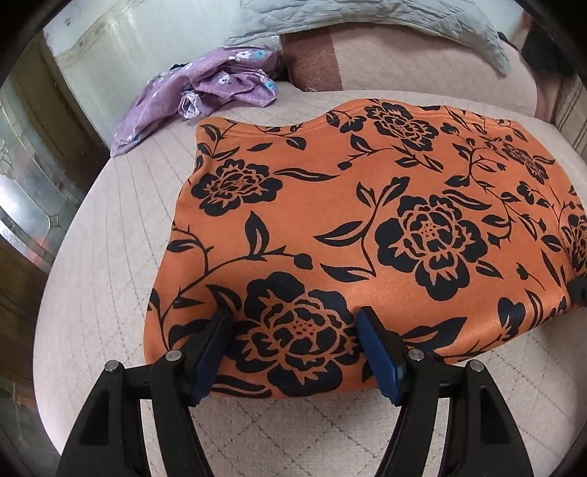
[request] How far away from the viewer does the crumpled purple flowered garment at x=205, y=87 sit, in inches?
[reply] Approx. 12.1 in
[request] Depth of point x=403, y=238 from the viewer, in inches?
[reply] Approx. 5.2 in
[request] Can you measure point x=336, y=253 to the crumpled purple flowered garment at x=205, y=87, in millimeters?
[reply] Approx. 392 mm
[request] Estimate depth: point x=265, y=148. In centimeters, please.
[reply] Approx. 21.0 cm
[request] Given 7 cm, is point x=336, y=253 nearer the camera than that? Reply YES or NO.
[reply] NO
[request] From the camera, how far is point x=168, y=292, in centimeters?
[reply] Approx. 12.9 cm
